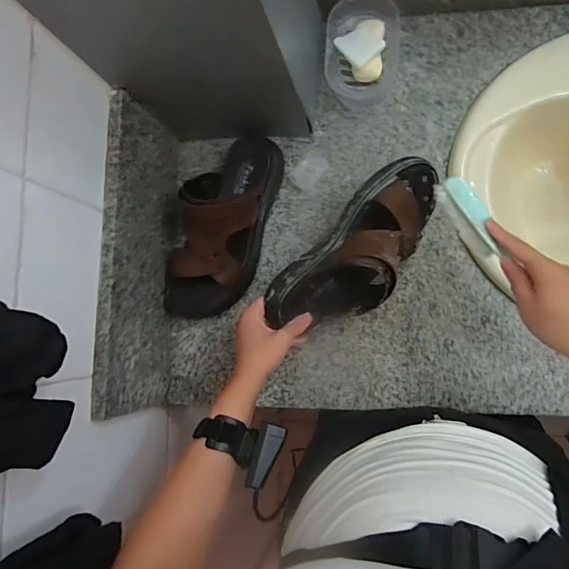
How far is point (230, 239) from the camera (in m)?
0.592
